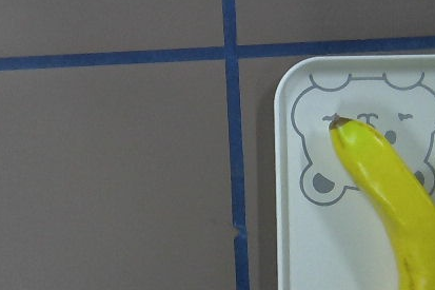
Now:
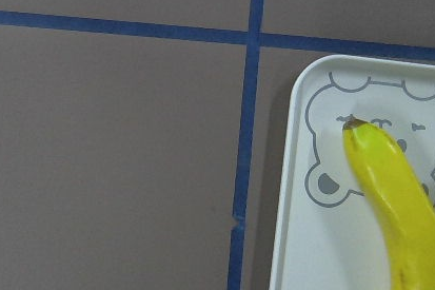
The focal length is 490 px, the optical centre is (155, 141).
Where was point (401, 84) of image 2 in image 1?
[383, 77]
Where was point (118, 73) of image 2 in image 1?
[104, 103]
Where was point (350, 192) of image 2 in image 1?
[346, 188]
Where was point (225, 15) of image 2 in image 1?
[201, 32]
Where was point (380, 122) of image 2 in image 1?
[367, 117]
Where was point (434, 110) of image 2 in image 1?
[418, 97]
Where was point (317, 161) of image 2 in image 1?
[309, 163]
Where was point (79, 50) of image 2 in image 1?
[64, 85]
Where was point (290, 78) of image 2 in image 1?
[271, 85]
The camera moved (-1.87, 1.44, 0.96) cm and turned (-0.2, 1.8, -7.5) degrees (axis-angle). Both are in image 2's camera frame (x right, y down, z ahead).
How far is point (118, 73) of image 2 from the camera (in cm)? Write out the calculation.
In image 1: (104, 103)
Lens distortion: small
With the camera's turn undone = (104, 103) rotated by (0.2, -1.8, 7.5) degrees = (94, 94)
Shift in x = 94 - 118 = -24 px
Pixels from centre = 94 - 155 = -61 px
Depth = (focal length * move right - pixels from centre * move ahead) / shift = (490 * (-1.87) - (-61) * 0.96) / (-24) = (-916.3 - (-58.56)) / (-24) = -857.74 / (-24) = 35.7 cm
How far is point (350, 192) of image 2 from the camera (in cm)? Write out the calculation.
In image 1: (346, 188)
Lens distortion: small
With the camera's turn undone = (346, 188) rotated by (0.2, -1.8, 7.5) degrees = (321, 209)
Shift in x = 321 - 350 = -29 px
Pixels from centre = 321 - 155 = 166 px
Depth = (focal length * move right - pixels from centre * move ahead) / shift = (490 * (-1.87) - 166 * 0.96) / (-29) = (-916.3 - 159.36) / (-29) = -1075.66 / (-29) = 37.1 cm
